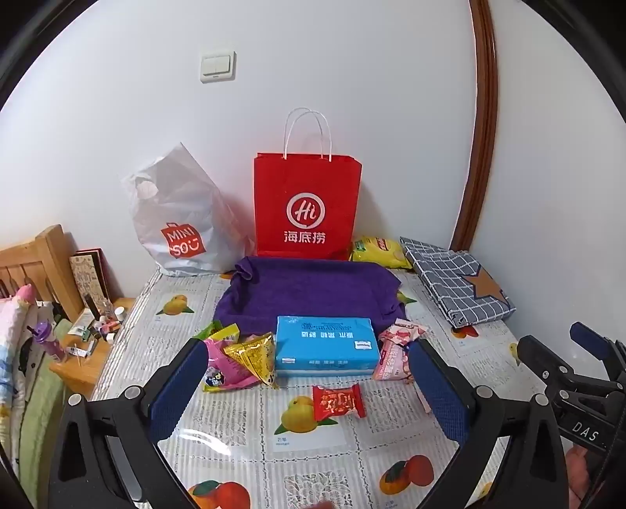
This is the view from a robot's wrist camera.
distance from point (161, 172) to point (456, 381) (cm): 48
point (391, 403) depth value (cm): 31
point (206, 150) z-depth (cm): 52
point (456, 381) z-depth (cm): 7
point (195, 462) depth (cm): 21
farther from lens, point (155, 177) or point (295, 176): point (295, 176)
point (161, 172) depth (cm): 35
